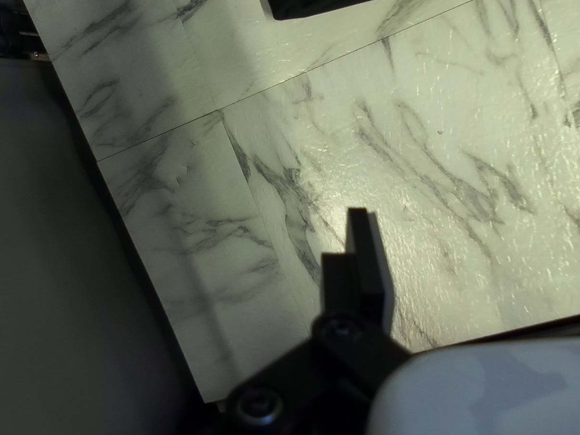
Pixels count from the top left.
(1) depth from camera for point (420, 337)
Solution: about 534 millimetres
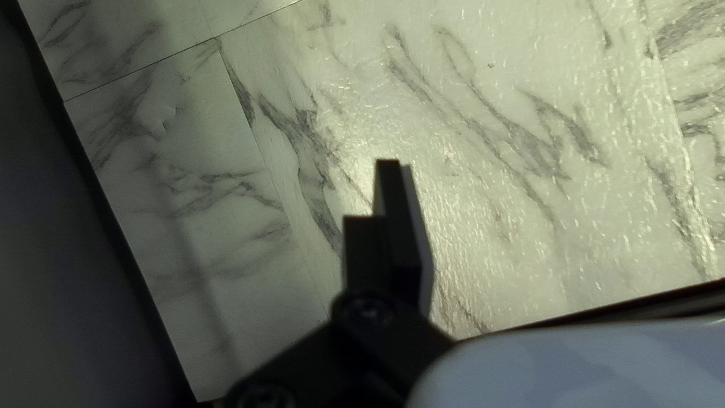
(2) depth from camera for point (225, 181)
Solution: about 551 millimetres
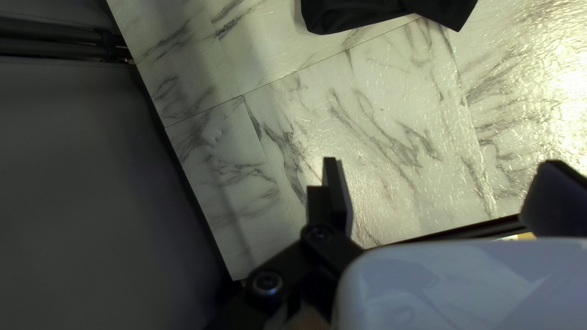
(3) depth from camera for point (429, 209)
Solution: about 505 millimetres
